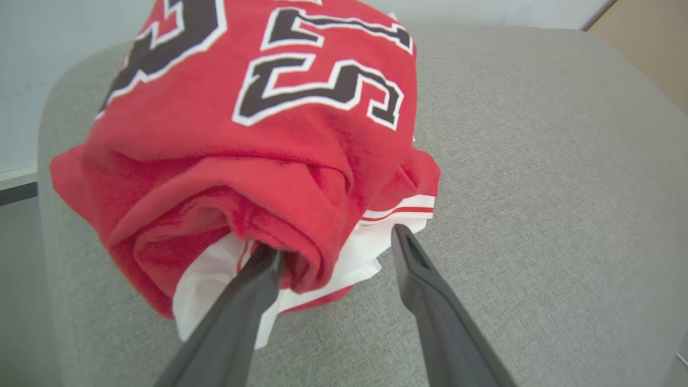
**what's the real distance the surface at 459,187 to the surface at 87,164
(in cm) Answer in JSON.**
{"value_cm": 21.1}

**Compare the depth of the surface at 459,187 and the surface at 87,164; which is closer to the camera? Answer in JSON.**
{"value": "surface at 87,164"}

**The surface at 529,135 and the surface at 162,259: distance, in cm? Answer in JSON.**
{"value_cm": 29.5}

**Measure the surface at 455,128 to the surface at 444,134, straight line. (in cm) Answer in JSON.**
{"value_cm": 1.5}

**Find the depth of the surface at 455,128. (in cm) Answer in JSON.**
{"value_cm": 22.2}

